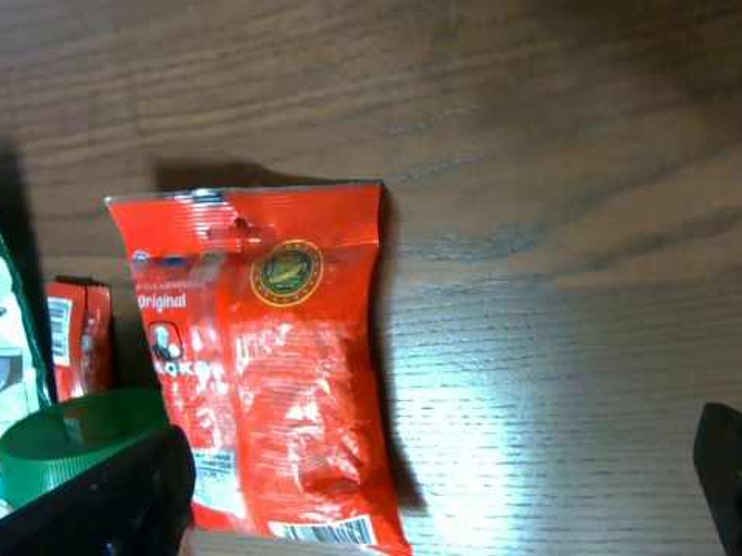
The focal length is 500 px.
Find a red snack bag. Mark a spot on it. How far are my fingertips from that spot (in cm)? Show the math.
Where the fingertips would meet: pixel (428, 460), depth ≈ 9.5 cm
Red snack bag: pixel (79, 301), depth ≈ 24.1 cm
Forward = object depth − fingertip depth = 24.1 − 9.5 = 14.6 cm
Right of the fingertips ≈ -16.9 cm
Down from the fingertips ≈ -2.2 cm
Distance = √(forward² + right² + down²) = √(14.6² + (-16.9)² + (-2.2)²) = 22.4 cm
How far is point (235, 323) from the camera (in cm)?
19.1
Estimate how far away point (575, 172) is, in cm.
18.3
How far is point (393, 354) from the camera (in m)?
0.215
